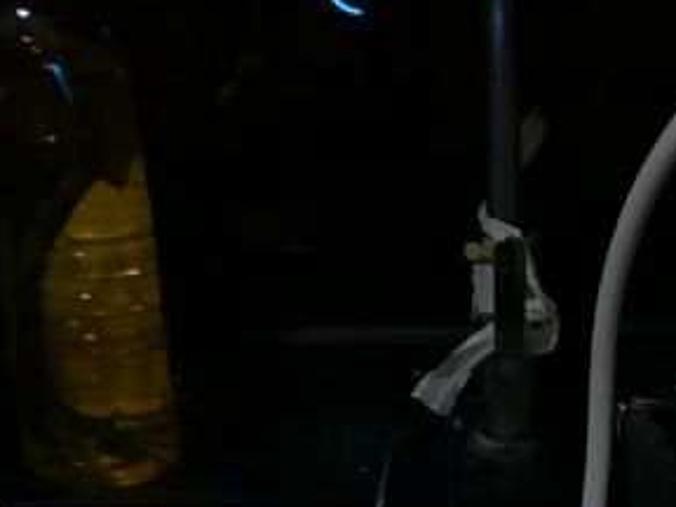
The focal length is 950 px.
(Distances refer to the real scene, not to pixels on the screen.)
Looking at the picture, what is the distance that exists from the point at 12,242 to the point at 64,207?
34 mm

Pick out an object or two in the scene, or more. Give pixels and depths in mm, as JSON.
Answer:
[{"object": "faucet", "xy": [505, 153], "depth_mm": 435}]

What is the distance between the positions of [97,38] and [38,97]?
3.8cm

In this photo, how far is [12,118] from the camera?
0.457 metres

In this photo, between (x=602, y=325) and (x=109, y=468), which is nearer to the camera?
(x=602, y=325)

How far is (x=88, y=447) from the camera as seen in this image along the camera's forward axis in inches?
19.11

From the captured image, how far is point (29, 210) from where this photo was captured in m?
0.473

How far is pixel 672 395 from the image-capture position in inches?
18.95

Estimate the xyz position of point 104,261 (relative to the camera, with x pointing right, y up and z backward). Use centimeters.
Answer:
(-11.0, -0.4, -47.2)

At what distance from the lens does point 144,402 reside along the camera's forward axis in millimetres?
481

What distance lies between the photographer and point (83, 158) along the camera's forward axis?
0.460 metres

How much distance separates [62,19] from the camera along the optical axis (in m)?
0.447

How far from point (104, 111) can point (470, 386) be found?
21.2 cm

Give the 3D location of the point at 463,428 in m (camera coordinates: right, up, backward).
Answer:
(0.066, -0.091, -0.483)

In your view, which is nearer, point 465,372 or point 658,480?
point 658,480

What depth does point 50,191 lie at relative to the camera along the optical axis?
46.7 cm

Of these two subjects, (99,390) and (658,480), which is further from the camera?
(99,390)

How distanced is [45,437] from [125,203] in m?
0.130
